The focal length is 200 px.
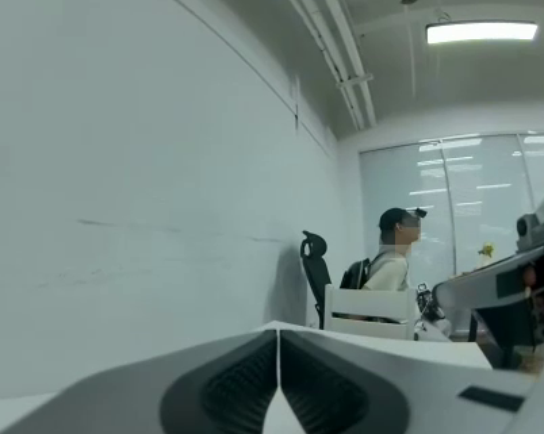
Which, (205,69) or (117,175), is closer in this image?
(117,175)

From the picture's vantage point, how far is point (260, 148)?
115.3cm

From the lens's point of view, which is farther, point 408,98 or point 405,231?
point 408,98

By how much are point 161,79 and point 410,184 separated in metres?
2.642

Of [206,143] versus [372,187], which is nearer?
[206,143]

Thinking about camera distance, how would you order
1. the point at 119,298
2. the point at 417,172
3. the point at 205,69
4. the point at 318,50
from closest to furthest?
1. the point at 119,298
2. the point at 205,69
3. the point at 417,172
4. the point at 318,50

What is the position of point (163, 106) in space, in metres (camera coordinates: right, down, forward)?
(-0.396, -0.408, 0.655)

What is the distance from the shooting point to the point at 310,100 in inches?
79.44

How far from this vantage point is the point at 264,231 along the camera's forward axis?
111.4 centimetres

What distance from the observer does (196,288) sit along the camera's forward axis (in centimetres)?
71.4

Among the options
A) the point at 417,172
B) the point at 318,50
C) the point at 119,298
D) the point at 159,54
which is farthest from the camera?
the point at 318,50

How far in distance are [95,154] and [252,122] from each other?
0.828 meters

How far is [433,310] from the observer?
0.946 meters

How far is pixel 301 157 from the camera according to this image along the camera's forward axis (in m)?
1.631

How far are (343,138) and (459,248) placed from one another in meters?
2.076

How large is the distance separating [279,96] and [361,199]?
1676 mm

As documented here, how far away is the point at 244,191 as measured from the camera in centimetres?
100.4

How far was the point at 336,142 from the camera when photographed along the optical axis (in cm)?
275.8

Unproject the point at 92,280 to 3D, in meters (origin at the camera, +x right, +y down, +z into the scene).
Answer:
(-0.480, 0.161, 0.430)

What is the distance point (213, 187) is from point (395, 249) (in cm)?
104.0

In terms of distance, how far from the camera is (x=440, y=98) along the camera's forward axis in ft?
6.773

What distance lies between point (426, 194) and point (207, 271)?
8.374 feet

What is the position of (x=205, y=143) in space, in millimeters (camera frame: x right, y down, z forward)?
(-279, -307, 814)
